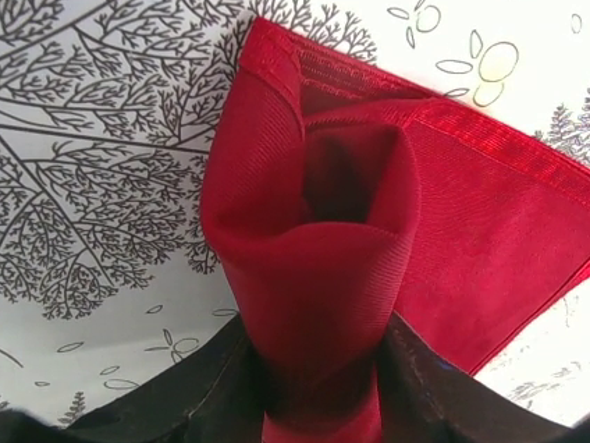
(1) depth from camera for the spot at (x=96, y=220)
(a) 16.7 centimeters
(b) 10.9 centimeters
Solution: b
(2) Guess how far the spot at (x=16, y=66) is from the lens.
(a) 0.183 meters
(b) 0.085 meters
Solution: b
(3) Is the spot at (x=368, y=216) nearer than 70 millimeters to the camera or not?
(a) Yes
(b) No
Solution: b
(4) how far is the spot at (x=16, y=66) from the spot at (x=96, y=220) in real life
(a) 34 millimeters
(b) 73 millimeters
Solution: a
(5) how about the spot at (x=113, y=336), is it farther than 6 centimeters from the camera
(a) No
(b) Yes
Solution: b
